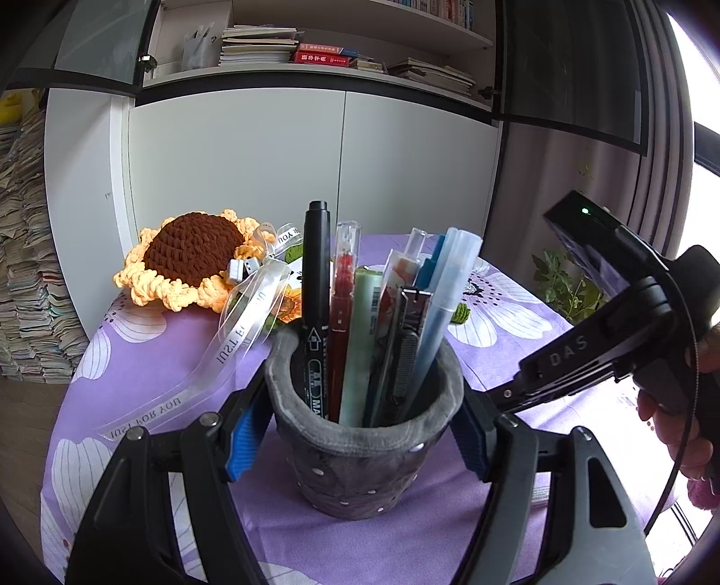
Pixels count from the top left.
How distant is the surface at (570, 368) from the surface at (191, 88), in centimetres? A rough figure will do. approximately 74 cm
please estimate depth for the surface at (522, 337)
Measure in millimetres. approximately 273 mm
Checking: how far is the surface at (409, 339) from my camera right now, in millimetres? approximately 89 mm
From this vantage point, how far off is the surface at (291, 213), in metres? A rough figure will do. approximately 0.63 m
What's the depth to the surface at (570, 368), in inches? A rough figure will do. approximately 4 in
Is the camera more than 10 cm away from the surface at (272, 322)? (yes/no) yes
